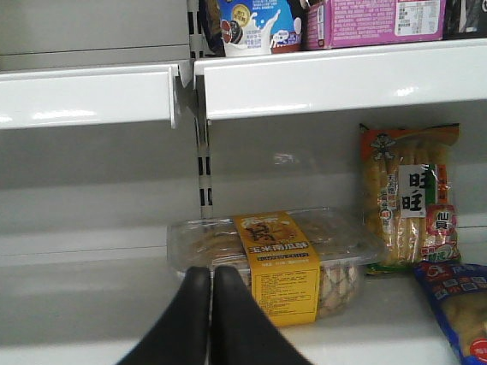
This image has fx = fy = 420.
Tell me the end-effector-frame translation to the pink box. 0.09 metres right, then 0.08 metres up, then 0.23 metres forward
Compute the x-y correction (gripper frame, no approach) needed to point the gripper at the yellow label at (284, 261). 0.08 metres right, then 0.15 metres down
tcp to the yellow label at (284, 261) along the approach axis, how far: 0.28 metres
